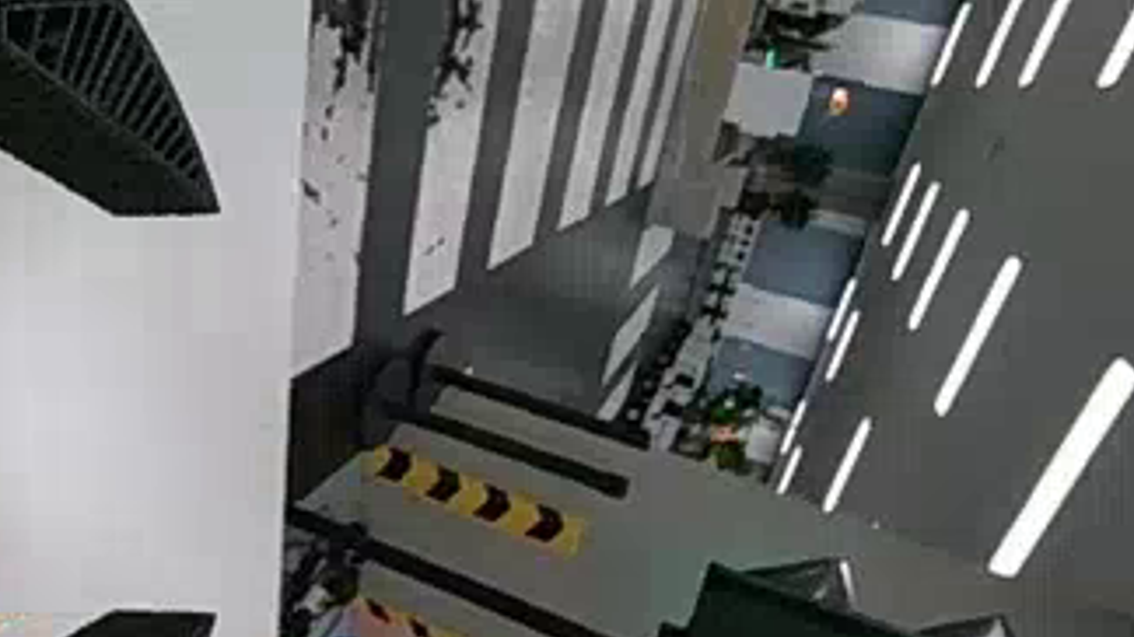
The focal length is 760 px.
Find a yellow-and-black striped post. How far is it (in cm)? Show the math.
Pixel: (432, 481)
Endpoints: (369, 458), (578, 538)
Size in the image = √((578 - 369)² + (538 - 458)²) = 224 px
Physical size ≈ 77.5 cm
Distance from the camera = focal length × physical size / size in the image = 760 × 77.5 / 224 = 262.9 cm
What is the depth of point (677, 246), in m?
8.96
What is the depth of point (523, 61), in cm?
280.8
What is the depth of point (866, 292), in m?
11.63
